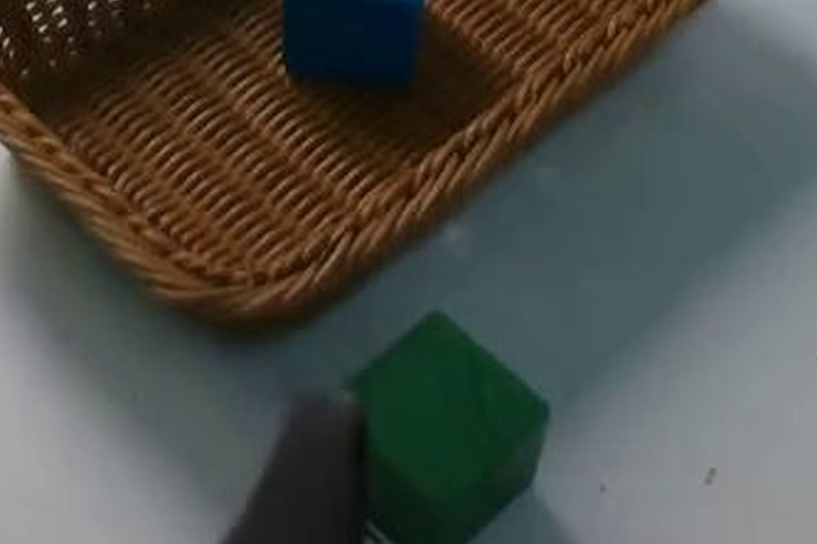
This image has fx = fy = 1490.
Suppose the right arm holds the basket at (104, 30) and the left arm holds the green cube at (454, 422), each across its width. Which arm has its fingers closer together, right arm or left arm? left arm
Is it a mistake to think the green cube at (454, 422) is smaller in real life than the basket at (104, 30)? no
